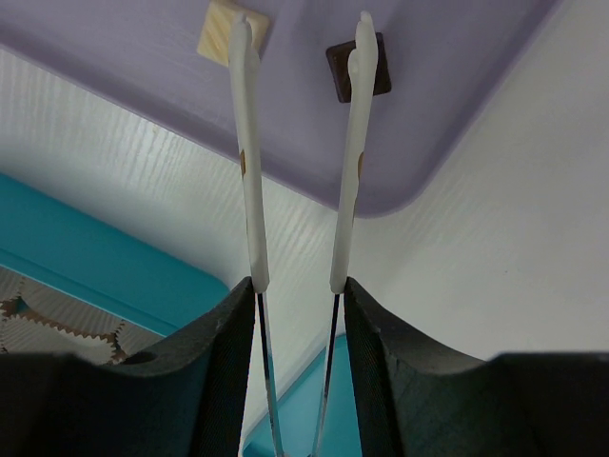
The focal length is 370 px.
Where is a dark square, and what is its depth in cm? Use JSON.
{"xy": [337, 54], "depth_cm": 17.0}
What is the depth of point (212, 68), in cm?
18.4
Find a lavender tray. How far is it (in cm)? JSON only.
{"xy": [129, 51], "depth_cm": 18.2}
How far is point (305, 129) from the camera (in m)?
0.197
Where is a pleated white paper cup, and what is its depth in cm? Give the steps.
Location: (53, 305)
Edge pixels: (21, 291), (114, 331)
Apparent size = √((114 − 21)² + (331 − 291)²) = 101 px
Real size ≈ 5.9 cm
Distance from the camera = focal length × real size / apparent size = 370 × 5.9 / 101 = 21.6 cm
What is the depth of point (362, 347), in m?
0.097
